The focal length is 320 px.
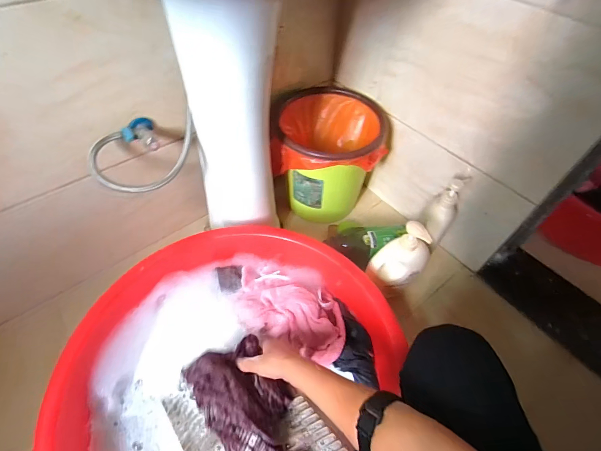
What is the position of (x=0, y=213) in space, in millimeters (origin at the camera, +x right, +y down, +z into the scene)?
(-543, -23, 587)

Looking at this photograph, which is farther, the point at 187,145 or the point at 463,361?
the point at 187,145

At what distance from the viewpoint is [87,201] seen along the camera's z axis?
2.279 ft

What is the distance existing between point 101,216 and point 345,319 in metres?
0.595

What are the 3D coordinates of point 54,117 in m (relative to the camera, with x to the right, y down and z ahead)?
(-0.418, -0.184, 0.551)

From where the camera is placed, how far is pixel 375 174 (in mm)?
987

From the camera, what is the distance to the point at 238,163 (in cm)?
67.9

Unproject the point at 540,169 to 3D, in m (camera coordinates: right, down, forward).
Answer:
(0.465, -0.109, 0.629)

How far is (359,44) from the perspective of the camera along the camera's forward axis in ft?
2.619

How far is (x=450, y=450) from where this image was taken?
11.54 inches

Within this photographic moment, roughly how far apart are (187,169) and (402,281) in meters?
0.594

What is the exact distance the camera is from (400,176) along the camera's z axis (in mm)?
921

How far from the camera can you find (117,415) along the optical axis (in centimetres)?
56.6

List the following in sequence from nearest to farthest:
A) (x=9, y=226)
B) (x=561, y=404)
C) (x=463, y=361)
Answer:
1. (x=463, y=361)
2. (x=9, y=226)
3. (x=561, y=404)

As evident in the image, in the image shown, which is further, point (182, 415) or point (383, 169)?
point (383, 169)

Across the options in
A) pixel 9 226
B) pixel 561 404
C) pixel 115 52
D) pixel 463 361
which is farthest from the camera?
pixel 561 404

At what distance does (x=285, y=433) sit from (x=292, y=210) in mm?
594

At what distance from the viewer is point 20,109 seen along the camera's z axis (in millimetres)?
514

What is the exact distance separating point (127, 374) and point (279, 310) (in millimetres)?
299

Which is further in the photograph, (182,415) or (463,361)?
(182,415)

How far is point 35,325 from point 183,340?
0.384m

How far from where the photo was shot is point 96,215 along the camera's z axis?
731mm

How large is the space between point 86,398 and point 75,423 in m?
0.040
